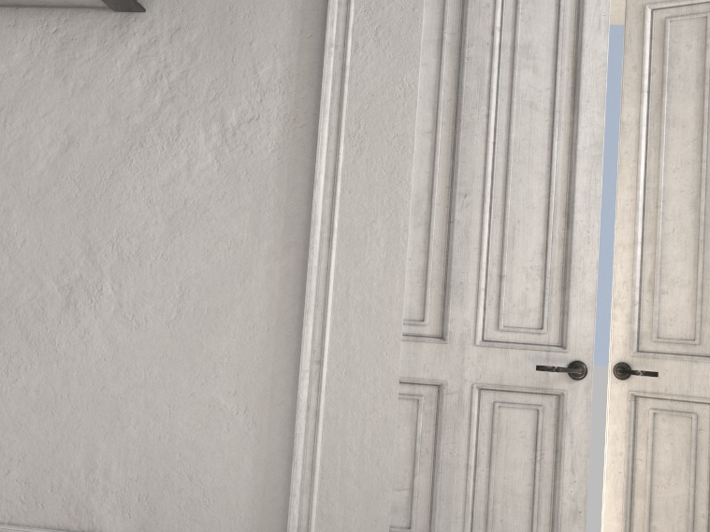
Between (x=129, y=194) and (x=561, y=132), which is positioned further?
(x=129, y=194)

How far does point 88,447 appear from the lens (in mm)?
3641

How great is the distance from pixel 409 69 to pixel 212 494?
1992 mm

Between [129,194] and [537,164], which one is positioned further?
[129,194]

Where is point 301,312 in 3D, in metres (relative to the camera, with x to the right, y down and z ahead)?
(-0.23, 0.20, 3.54)

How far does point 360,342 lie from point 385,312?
6.5 inches

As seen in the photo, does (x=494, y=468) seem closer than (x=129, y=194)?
Yes

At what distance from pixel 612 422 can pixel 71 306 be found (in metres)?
2.46

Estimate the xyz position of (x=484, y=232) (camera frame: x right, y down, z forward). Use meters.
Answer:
(0.54, -0.14, 3.46)

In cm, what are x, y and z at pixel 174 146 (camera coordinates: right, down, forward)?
(-80, -53, 370)

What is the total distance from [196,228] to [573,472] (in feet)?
6.19

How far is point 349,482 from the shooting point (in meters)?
3.45

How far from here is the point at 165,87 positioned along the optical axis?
3.73m

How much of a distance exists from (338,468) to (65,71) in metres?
2.17

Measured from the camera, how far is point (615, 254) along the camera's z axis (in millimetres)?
3753

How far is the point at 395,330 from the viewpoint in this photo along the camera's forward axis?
11.4ft

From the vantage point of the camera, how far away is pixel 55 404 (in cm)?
368

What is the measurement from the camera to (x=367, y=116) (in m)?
3.56

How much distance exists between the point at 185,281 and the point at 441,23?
62.4 inches

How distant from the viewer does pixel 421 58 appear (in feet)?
11.8

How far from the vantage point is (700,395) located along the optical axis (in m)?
3.50
